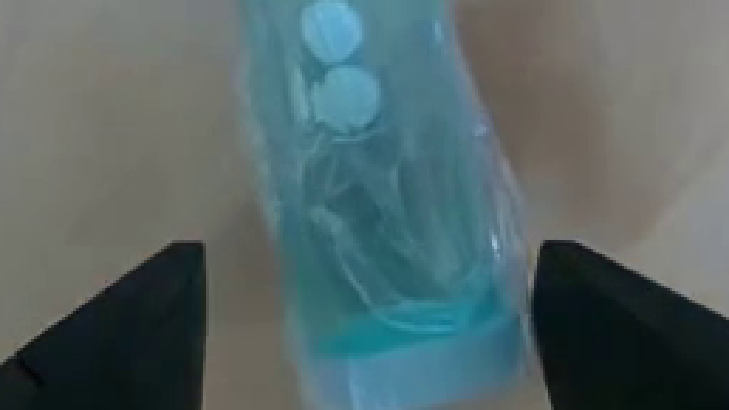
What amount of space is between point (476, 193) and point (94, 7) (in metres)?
0.054

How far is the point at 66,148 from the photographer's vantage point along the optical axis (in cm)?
11.5

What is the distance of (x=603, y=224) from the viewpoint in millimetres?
129

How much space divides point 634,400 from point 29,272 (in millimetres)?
75

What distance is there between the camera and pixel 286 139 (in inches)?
4.47

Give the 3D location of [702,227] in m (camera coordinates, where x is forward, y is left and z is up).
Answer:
(0.132, -0.046, -0.003)

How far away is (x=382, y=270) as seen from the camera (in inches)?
4.43

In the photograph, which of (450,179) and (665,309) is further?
(450,179)

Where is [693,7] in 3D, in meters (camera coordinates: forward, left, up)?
(0.128, -0.045, 0.027)

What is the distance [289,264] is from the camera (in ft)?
0.377

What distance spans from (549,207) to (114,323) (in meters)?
0.068

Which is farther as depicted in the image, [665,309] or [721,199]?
[721,199]

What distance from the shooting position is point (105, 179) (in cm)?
11.6

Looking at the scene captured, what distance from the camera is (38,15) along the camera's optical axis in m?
0.113

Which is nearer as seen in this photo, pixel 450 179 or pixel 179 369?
pixel 179 369

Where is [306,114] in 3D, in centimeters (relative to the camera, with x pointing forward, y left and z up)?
(11.2, 0.7, 1.1)

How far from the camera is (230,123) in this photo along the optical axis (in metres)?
0.118

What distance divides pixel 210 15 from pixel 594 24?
2.05 inches

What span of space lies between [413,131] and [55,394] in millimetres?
60

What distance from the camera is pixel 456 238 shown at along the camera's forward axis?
11.5 cm

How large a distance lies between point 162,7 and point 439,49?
3.6cm
